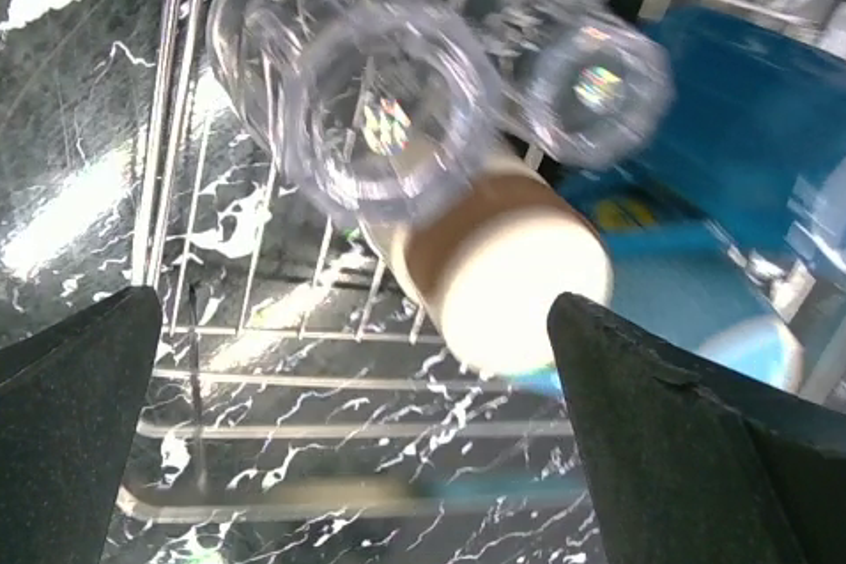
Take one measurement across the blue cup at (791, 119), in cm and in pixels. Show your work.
Real size ≈ 7.6 cm
Edges: (743, 249), (818, 49)
Size in pixels = √((818 - 743)² + (249 - 49)²) = 214 px
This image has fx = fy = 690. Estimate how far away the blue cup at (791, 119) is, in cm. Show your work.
Depth = focal length · real size / size in pixels = 690 · 7.6 / 214 = 24.5 cm
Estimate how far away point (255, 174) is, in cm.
31.3
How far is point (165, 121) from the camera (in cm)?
29.0
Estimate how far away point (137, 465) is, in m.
0.37
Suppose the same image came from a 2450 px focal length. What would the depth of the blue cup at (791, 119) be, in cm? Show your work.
Depth = focal length · real size / size in pixels = 2450 · 7.6 / 214 = 87.0 cm
